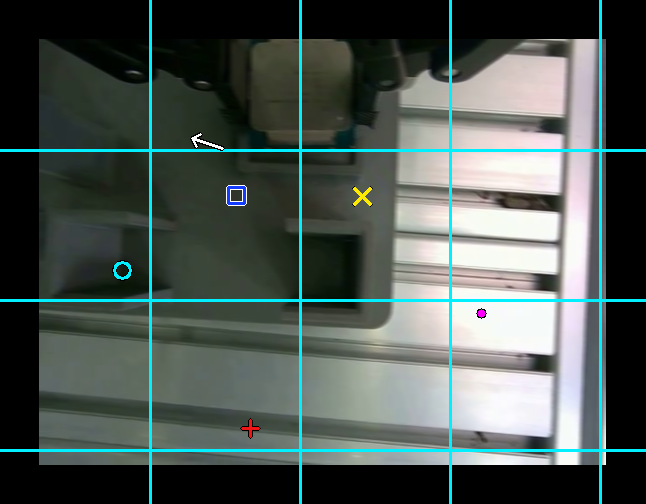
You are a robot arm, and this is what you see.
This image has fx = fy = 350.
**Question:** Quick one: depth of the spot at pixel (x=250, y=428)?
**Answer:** 0.175 meters

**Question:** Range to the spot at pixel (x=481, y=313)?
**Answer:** 0.174 meters

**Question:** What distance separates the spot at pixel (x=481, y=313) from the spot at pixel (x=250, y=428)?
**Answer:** 0.129 meters

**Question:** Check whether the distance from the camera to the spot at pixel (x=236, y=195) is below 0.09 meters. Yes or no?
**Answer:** No

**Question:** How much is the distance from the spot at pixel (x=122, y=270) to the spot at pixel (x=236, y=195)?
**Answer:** 0.067 meters

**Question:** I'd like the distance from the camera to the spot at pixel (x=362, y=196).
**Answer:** 0.171 meters

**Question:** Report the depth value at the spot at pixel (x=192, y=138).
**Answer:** 0.175 meters

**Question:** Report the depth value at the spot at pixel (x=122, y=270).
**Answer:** 0.172 meters

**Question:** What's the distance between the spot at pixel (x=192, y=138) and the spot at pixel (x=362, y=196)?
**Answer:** 0.090 meters

